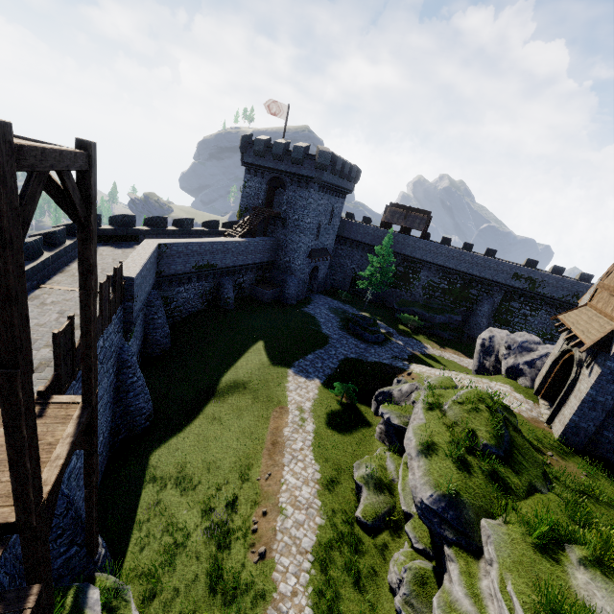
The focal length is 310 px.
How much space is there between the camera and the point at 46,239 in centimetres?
1628

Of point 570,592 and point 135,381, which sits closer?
point 570,592

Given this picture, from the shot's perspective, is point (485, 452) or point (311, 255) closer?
point (485, 452)

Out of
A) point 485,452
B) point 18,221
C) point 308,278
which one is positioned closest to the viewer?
point 18,221

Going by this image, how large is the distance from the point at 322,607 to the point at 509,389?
16.1 m

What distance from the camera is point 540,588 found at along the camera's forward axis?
7332mm

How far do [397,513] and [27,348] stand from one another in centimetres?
1443

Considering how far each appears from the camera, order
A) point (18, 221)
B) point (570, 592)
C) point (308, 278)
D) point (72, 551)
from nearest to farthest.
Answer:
point (18, 221) → point (570, 592) → point (72, 551) → point (308, 278)

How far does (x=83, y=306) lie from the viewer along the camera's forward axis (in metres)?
6.73

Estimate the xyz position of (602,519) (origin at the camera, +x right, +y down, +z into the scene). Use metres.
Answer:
(10.55, 7.58, 10.95)

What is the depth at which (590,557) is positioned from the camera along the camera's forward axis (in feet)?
26.2

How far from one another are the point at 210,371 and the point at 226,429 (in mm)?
5639

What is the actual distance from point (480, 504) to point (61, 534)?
12.6 m

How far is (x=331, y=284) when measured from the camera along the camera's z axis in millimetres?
50250

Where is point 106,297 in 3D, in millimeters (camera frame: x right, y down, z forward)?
(-8053, -367, 12359)

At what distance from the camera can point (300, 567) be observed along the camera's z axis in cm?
1097

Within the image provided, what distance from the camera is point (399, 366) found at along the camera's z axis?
936 inches

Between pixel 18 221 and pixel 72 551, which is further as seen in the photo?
pixel 72 551

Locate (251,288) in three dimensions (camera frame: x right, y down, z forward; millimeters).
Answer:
(-6379, -2163, 35500)

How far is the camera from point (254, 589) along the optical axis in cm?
1029

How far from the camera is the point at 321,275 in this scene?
145 ft

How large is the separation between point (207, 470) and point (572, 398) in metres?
18.3

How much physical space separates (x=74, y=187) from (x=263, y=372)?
725 inches
